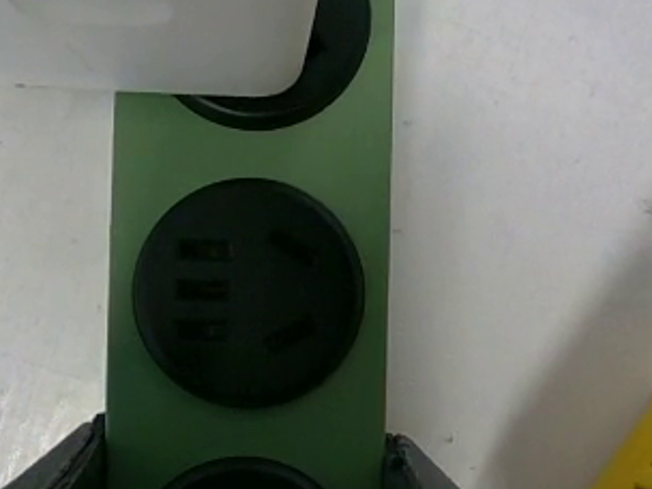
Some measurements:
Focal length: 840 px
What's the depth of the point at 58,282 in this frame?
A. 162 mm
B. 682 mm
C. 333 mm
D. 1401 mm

A

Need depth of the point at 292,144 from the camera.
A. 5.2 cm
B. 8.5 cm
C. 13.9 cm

C

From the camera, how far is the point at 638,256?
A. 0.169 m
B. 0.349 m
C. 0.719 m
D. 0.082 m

A

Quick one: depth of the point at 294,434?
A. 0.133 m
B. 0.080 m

A

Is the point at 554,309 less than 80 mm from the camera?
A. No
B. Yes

A

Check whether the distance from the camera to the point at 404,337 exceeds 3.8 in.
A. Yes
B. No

A

